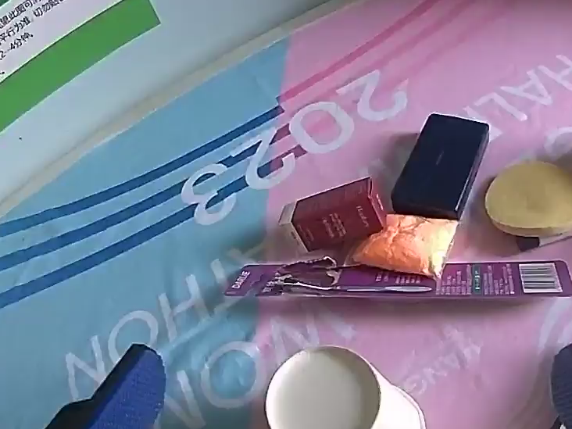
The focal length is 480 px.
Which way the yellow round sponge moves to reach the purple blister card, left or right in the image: left.
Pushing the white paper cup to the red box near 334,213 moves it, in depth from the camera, farther
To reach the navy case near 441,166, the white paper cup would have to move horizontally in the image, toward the right.
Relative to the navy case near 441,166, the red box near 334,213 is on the left in the image.
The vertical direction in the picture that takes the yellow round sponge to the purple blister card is down.
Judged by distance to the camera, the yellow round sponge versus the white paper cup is farther.
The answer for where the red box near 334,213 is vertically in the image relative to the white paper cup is up.
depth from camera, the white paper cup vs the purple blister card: closer
